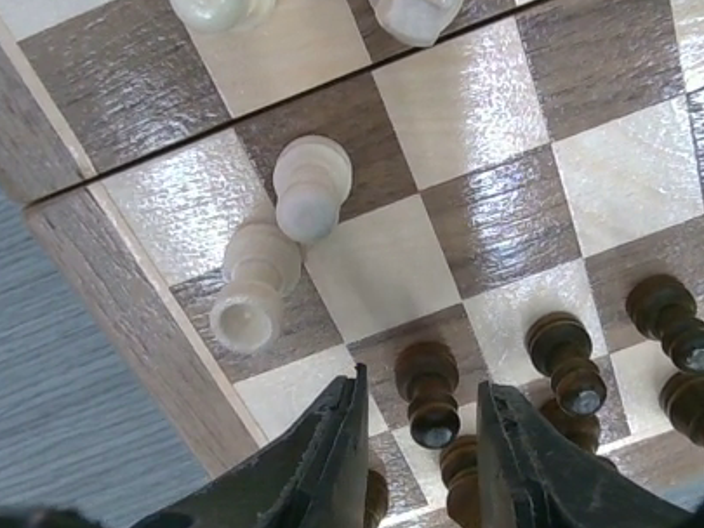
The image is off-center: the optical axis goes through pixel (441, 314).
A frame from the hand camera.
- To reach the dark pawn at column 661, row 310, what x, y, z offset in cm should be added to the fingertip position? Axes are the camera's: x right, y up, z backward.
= [5.5, 1.9, -1.2]
